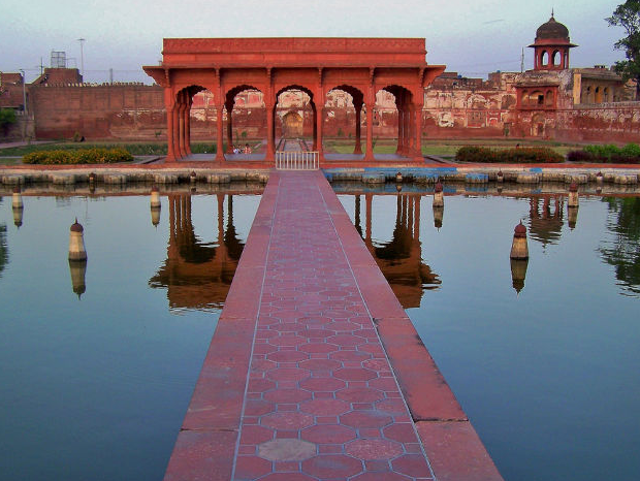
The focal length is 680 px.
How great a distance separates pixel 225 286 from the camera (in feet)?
30.0

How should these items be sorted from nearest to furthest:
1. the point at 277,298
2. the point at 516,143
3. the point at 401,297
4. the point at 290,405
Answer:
1. the point at 290,405
2. the point at 277,298
3. the point at 401,297
4. the point at 516,143

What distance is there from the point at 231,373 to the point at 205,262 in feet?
20.3

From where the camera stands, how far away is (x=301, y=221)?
1114cm

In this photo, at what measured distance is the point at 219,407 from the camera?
405 cm

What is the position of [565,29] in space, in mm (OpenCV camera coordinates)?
(15429, -13286, 43448)

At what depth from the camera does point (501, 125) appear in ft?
144

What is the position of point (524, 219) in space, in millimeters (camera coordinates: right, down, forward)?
(4391, -453, 14733)

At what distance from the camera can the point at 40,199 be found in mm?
17538

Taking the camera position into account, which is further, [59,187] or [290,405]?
[59,187]

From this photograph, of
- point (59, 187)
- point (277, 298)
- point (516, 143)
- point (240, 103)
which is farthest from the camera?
point (240, 103)

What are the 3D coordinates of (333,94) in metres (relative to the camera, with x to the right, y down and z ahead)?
(0.88, -9.25, 43.47)

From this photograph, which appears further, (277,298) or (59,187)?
(59,187)

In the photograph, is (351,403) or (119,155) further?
(119,155)

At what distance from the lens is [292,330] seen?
5528 millimetres

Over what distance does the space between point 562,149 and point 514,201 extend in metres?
16.9

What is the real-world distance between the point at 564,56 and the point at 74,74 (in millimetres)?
33984

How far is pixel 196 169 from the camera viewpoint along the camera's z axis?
2086 cm

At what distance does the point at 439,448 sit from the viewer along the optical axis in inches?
142

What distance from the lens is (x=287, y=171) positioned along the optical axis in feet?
65.4

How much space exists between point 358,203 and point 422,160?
6.16 metres

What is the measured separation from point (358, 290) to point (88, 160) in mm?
18409

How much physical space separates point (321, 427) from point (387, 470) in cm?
56
